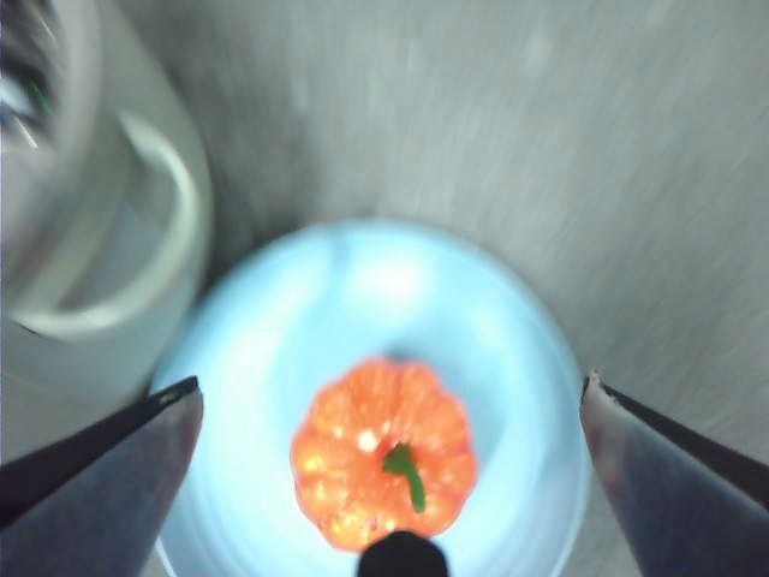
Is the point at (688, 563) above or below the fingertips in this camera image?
The point at (688, 563) appears below the fingertips in the camera image.
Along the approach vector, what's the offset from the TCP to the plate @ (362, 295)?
Measured along the approach axis, the fingertips are short of the plate @ (362, 295) by 150 mm.
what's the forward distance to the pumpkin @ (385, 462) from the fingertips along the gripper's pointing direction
Counting only the direction the gripper points, the pumpkin @ (385, 462) is ahead of the jaw tips by 53 mm.
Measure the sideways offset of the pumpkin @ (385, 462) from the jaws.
The left/right displacement of the pumpkin @ (385, 462) relative to the tool tip is 3 mm left.
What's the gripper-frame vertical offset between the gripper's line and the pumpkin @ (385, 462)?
Viewed through the wrist-mounted camera, the pumpkin @ (385, 462) is displaced vertically from the gripper's boresight by 65 mm down.
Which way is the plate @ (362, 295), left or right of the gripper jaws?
To reach the plate @ (362, 295), the hand has to go left.
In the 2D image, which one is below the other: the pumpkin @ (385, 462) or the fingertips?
In the 2D image, the pumpkin @ (385, 462) is below the fingertips.
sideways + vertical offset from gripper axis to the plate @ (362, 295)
Aligning the claw with the plate @ (362, 295) in the gripper's own frame takes 16 mm left and 35 mm down.
